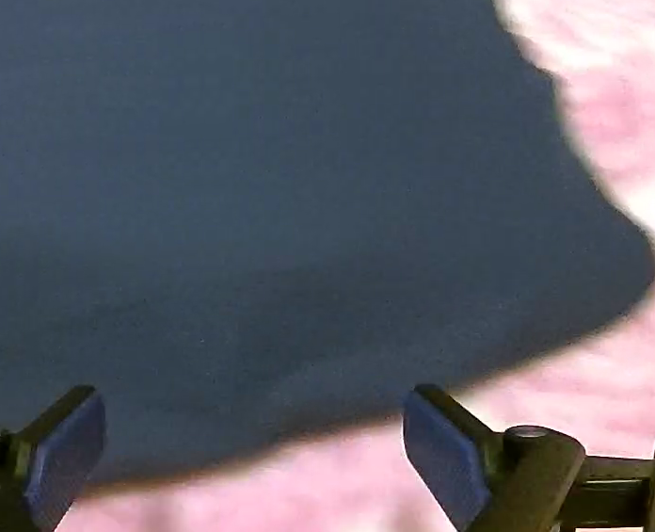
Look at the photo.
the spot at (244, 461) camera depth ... 21.9 cm
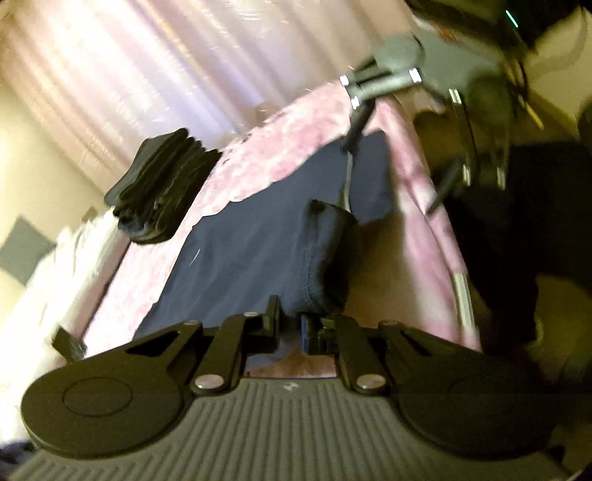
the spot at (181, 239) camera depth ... 61.9 cm
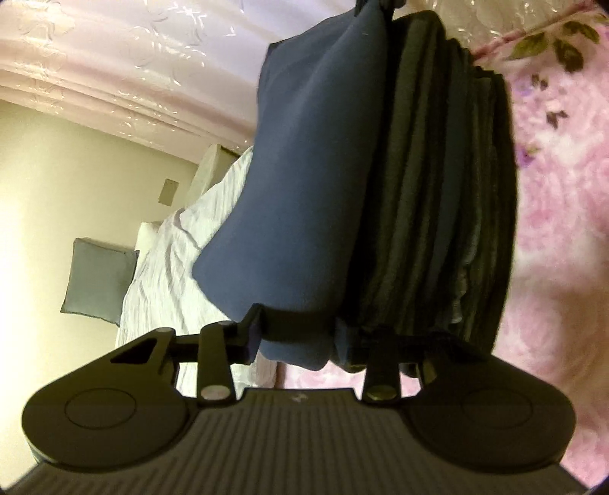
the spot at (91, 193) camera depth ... 129.0 cm
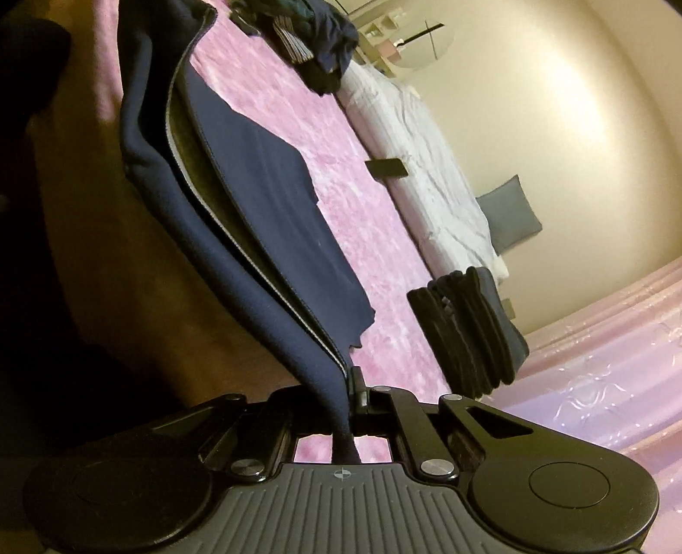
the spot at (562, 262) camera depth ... 190.3 cm
